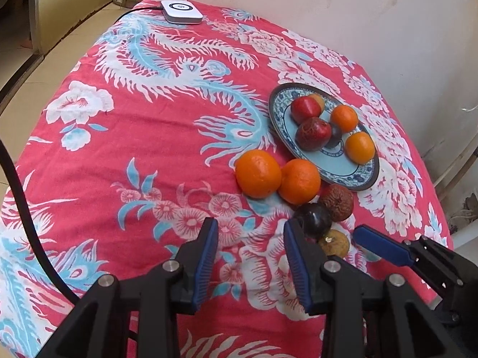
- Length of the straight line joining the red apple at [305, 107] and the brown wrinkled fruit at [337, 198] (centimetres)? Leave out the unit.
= 9.7
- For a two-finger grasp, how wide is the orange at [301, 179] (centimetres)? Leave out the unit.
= 2.9
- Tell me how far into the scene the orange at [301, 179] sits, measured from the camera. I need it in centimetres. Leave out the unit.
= 15.0
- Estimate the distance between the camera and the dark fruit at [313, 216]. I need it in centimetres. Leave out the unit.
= 14.4
